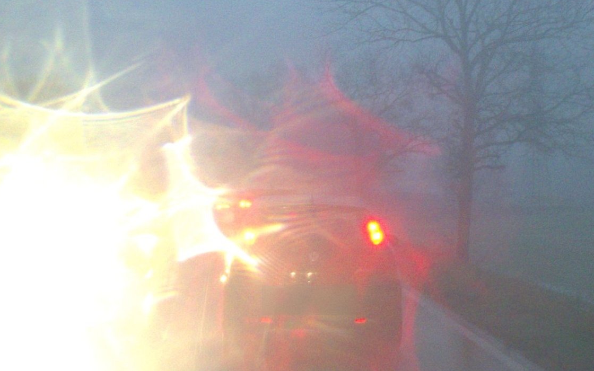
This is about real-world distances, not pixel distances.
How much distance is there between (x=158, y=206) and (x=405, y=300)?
1761 inches

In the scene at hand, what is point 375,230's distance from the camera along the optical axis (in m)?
15.9

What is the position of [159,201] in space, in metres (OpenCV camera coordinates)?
(-4.56, 0.54, 60.21)

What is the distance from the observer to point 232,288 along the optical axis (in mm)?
15839

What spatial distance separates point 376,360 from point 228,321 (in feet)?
4.37

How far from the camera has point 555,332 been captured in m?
18.4

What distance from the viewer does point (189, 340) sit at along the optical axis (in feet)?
51.7

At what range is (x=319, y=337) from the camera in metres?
15.8

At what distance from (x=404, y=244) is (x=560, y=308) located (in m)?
6.84

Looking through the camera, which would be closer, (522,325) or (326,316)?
(326,316)

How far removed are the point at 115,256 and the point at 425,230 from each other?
10493 millimetres

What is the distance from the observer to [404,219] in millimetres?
16003

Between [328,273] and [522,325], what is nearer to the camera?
[328,273]

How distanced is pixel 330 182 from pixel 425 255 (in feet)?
3.41

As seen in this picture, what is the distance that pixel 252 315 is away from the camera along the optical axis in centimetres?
1580

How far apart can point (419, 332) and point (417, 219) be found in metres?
1.01

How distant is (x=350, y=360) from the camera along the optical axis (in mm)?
15843

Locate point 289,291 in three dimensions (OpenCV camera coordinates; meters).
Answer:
(-0.06, 0.92, 15.83)

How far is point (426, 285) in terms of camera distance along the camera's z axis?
622 inches

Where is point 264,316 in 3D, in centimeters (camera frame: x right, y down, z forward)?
(-28, 113, 1587)

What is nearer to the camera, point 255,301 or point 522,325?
point 255,301
